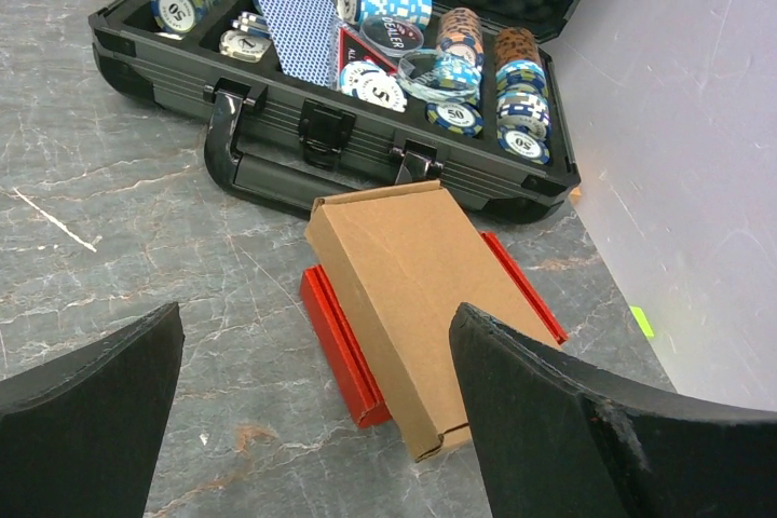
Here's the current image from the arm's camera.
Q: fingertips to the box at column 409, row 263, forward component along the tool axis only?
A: 61 millimeters.
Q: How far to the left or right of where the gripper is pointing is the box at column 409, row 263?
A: 45 millimeters to the right.
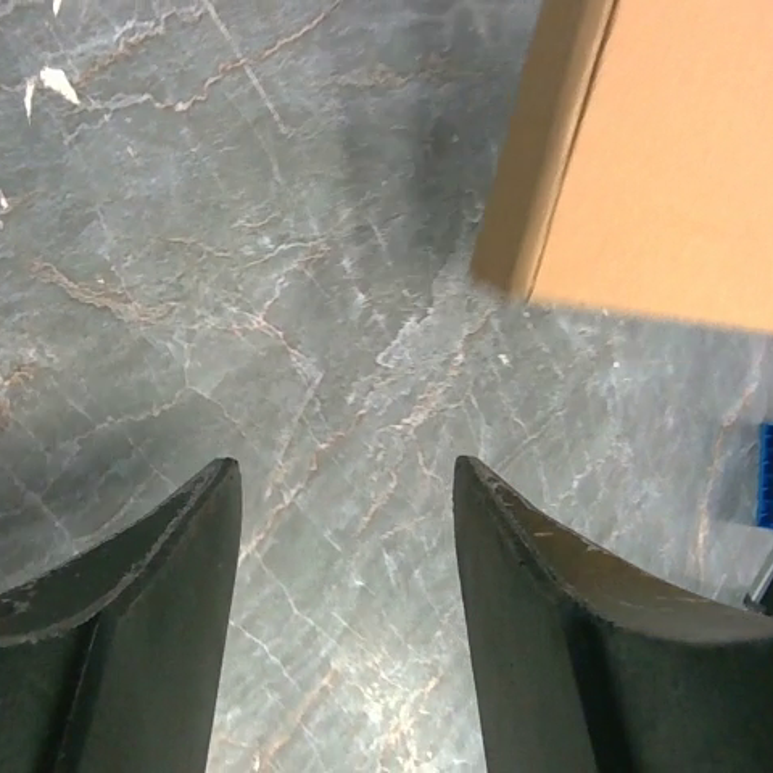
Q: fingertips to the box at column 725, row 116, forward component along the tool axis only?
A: 76 millimeters.
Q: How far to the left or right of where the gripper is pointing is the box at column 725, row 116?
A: 93 millimeters to the right.
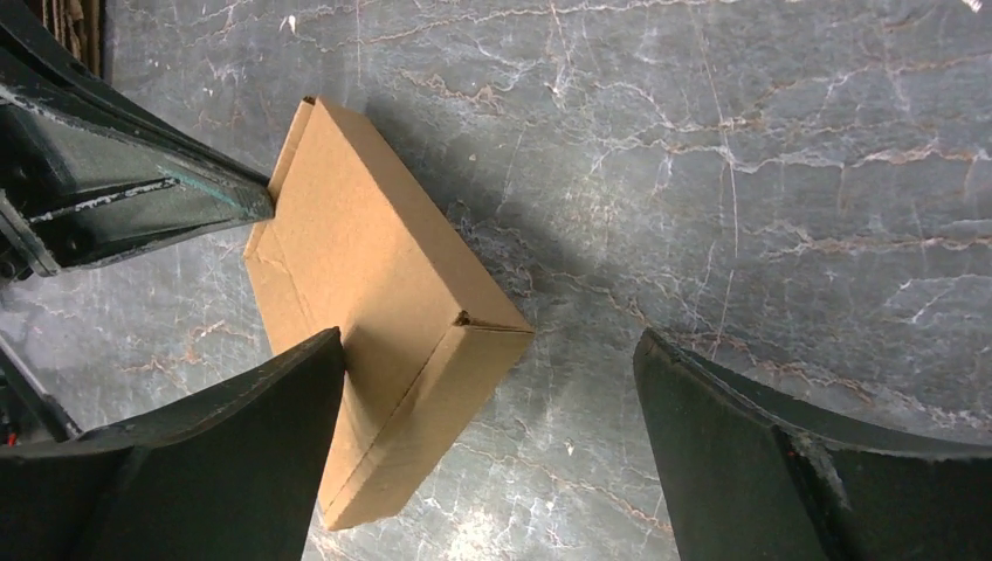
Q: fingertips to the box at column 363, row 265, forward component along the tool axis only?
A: 19 millimeters.
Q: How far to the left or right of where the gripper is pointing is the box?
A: 38 millimeters to the left.
